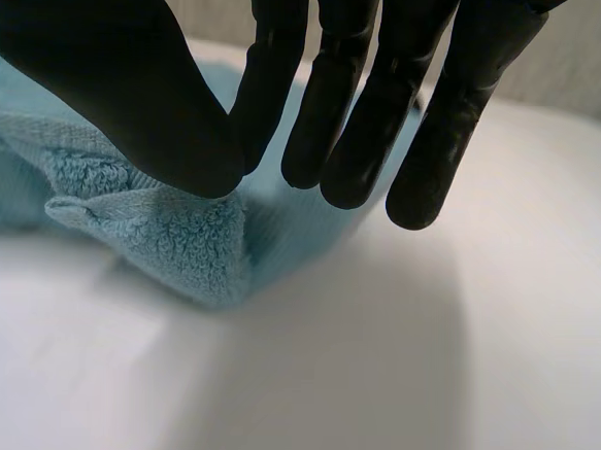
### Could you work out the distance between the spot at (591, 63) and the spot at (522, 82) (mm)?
85 mm

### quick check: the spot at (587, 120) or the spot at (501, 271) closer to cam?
the spot at (501, 271)

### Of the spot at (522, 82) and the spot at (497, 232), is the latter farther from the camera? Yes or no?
no

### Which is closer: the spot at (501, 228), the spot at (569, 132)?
the spot at (501, 228)

